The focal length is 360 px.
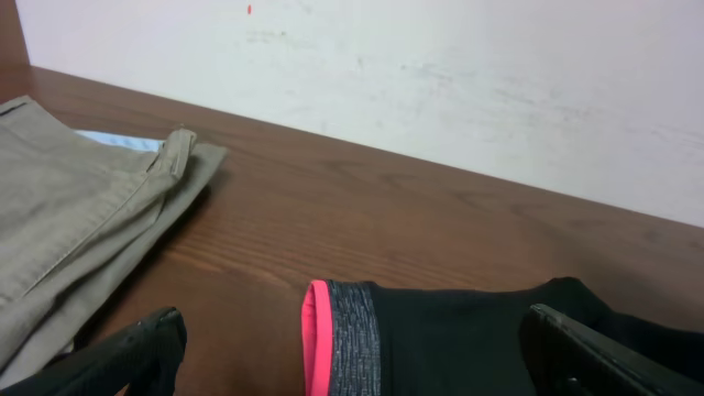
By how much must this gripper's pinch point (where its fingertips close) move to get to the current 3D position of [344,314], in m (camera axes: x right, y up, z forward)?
(-0.006, -0.046, 0.152)

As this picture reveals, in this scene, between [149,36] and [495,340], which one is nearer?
[495,340]

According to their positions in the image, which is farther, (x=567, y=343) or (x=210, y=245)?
(x=210, y=245)

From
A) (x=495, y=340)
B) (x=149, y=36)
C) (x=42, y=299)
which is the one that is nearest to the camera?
(x=42, y=299)

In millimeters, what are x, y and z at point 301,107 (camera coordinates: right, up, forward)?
(-89, 153, 594)

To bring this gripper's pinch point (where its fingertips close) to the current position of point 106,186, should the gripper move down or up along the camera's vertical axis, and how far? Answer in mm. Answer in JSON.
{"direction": "up", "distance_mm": 44}

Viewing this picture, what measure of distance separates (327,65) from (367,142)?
14.2 centimetres

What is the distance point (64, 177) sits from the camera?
0.903 ft

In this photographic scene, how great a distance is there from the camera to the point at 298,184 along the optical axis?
1.533 feet

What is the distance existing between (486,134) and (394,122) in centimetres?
15.4

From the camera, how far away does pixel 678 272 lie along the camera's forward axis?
0.500 meters

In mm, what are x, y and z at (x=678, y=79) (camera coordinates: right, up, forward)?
(482, 178, 528)

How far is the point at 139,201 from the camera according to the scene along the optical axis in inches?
10.92

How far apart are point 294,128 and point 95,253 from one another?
1.352 ft

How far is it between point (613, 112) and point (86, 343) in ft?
2.325

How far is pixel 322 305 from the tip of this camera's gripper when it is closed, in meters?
0.155

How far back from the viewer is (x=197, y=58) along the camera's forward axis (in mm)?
569

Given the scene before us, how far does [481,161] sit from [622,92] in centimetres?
22.7

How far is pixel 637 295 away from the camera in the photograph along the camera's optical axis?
429 mm

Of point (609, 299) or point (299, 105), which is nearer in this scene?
point (609, 299)

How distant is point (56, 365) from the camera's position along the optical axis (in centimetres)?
6.0

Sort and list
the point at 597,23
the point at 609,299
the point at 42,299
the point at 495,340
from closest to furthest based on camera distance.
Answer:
the point at 42,299 < the point at 495,340 < the point at 609,299 < the point at 597,23

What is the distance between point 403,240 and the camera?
1.365 ft

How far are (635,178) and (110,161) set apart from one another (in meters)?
0.760

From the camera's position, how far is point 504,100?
56.1 centimetres

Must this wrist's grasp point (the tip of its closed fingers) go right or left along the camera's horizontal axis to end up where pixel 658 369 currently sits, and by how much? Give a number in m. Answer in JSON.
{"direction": "right", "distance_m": 0.054}

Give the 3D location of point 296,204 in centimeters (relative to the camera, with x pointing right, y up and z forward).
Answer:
(-7.1, -0.6, 43.0)
